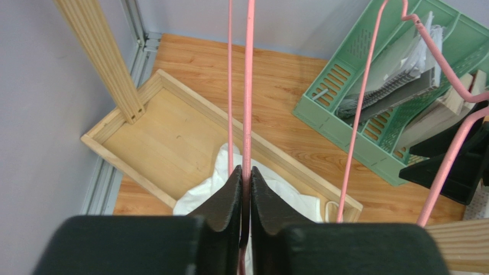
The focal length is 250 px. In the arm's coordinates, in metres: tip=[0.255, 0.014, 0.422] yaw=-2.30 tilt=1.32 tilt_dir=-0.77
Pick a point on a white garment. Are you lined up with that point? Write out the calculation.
White garment: at (303, 203)
Going straight down, the gripper lands at: (218, 232)
Gap right in the image ≈ 0.183 m
Gap up in the image ≈ 0.064 m
Image right, in the arm's axes = (cos(yaw), sin(yaw)) = (cos(-2.30), sin(-2.30)) = (-0.666, -0.746)
Image up, in the arm's axes = (-sin(yaw), cos(yaw)) = (0.746, -0.666)
Move = gap right * image right + gap up * image up = 0.183 * (-0.666, -0.746) + 0.064 * (0.746, -0.666) = (-0.074, -0.179) m
Target = tip + move = (0.255, 0.014) + (-0.074, -0.179) = (0.181, -0.165) m
Distance to move = sqrt((-0.074)^2 + (-0.179)^2) = 0.194 m
Lined up (within 0.02 m)? 0.194 >= 0.02, so no
